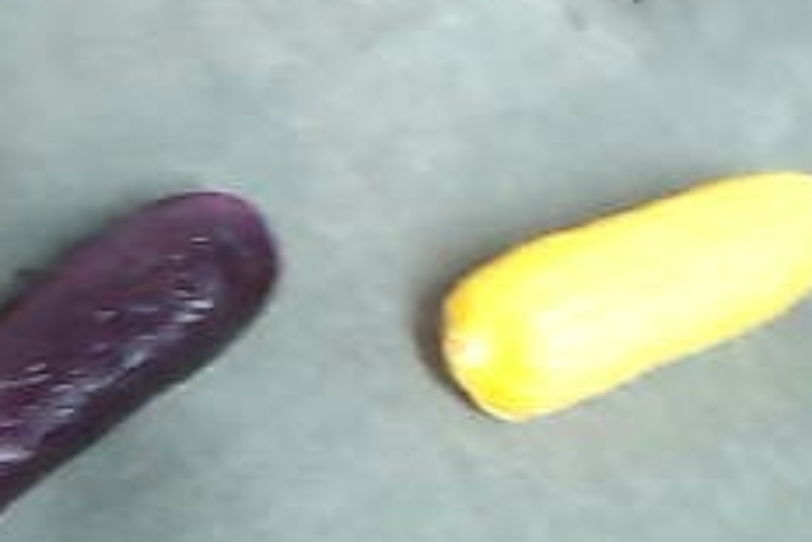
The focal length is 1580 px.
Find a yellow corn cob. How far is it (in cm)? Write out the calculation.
Location: (593, 305)
Edge pixels: (622, 216), (677, 355)
Size in pixels = √((677 - 622)² + (355 - 216)²) = 149 px
Real size ≈ 3.8 cm
Distance from the camera = focal length · real size / size in pixels = 1580 · 3.8 / 149 = 40.3 cm
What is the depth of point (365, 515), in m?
0.388
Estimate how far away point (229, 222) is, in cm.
38.4
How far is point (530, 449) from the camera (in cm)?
40.9
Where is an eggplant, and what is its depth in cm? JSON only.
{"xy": [152, 298], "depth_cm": 36.2}
